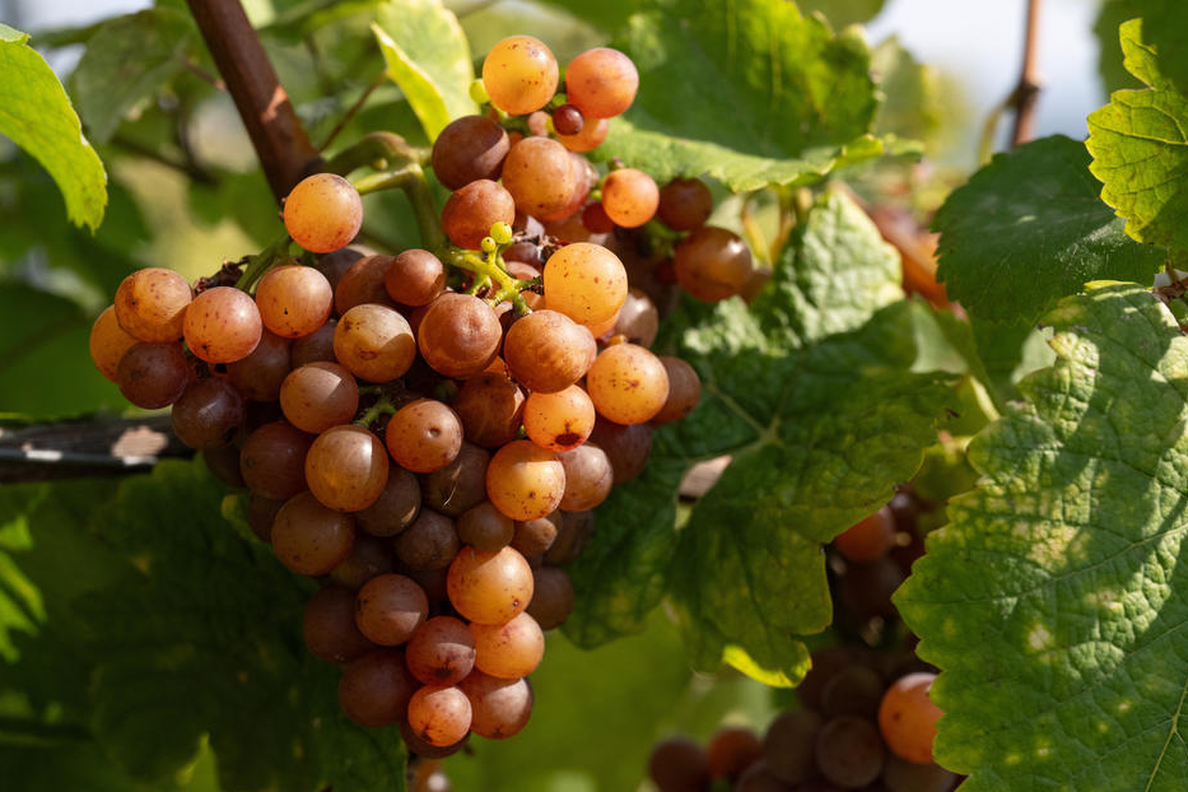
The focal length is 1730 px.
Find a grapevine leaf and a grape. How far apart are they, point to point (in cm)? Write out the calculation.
Grapevine leaf: pixel (782, 451), depth ≈ 35.2 cm
Grape: pixel (909, 717), depth ≈ 35.3 cm
Difference across the image ≈ 6.0 cm
Depth difference = 35.3 − 35.2 = 0.1 cm
Straight-line distance = √(difference across the image² + depth difference²) = √(6.0² + 0.1²) = 6.0 cm
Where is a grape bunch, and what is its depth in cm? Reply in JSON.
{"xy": [427, 404], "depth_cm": 28.7}
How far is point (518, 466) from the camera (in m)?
0.292
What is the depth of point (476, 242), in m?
0.305
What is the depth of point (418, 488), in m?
0.293
